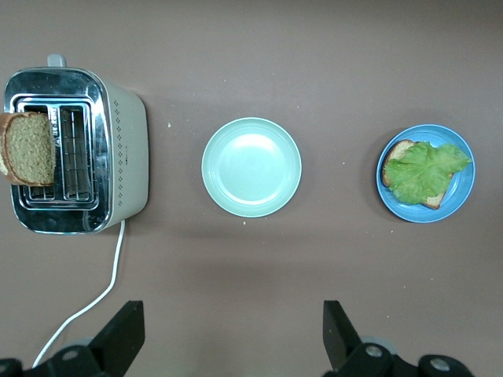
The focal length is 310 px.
* **the toaster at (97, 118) gripper-relative location:** Left 22.0 cm, up 14.5 cm, forward 29.2 cm.
